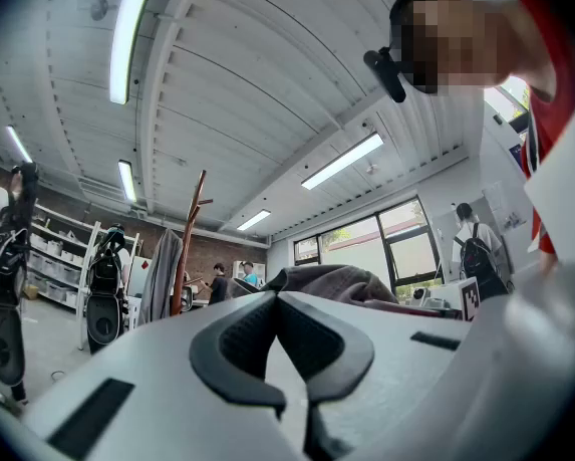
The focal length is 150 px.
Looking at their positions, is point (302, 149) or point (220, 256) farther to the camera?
point (220, 256)

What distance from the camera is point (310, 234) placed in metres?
4.421

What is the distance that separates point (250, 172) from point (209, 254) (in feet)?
9.592

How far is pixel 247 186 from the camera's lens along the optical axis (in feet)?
8.853

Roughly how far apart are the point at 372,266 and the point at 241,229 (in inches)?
121.93

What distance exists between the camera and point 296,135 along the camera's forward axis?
174.6 cm

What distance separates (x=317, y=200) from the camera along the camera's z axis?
331.7cm

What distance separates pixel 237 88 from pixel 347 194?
279.4 cm

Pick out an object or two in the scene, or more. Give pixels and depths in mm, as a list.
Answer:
- rack [182, 266]: 544 mm
- cap [332, 285]: 181 mm

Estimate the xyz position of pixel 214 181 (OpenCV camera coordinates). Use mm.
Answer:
(-1322, -885, 2467)

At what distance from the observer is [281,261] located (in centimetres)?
484.1

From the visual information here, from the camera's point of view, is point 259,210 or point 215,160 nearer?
point 215,160

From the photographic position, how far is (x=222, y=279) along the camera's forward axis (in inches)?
97.11

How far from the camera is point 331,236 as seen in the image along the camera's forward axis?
3.998 meters

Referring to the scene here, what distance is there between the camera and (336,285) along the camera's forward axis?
0.594 ft

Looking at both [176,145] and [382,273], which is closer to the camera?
[176,145]

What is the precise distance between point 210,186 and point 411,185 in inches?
156.15

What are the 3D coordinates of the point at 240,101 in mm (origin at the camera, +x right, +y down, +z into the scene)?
(-493, -1386, 1266)
